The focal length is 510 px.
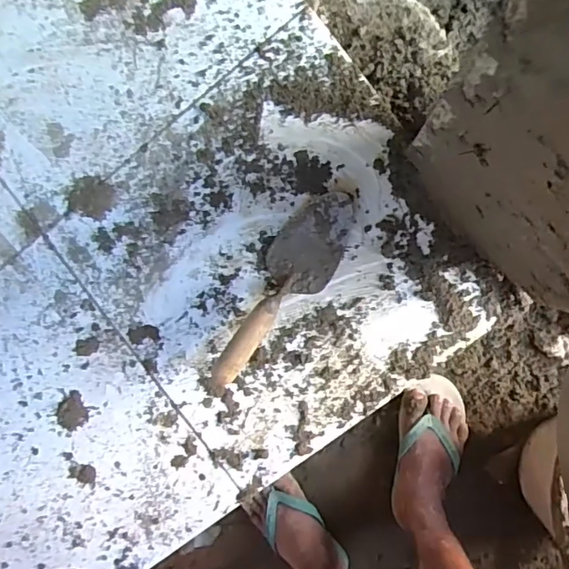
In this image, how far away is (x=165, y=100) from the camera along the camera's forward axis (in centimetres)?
72.1

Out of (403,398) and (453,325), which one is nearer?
(453,325)

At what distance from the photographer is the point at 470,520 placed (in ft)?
2.993

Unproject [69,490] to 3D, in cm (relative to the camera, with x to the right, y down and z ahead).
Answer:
(-33.3, 31.9, 79.6)

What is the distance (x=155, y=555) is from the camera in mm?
793

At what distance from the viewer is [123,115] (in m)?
0.729

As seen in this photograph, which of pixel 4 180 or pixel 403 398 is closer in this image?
pixel 4 180

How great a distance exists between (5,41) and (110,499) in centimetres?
69.3

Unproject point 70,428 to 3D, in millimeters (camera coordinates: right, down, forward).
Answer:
(-328, 220, 786)

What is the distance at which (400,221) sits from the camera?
0.697m

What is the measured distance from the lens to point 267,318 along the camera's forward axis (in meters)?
0.682

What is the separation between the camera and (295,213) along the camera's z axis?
71.1 centimetres

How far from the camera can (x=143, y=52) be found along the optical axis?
2.361ft

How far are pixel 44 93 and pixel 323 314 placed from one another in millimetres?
510

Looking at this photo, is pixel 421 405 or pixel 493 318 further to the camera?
pixel 421 405

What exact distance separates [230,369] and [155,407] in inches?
6.90

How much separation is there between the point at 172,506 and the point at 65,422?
20.7 cm

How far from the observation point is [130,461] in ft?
2.557

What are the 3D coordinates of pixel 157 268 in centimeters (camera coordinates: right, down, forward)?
(-18.5, -2.4, 74.8)

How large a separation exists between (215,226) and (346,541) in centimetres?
62.7

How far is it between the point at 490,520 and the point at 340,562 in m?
0.276
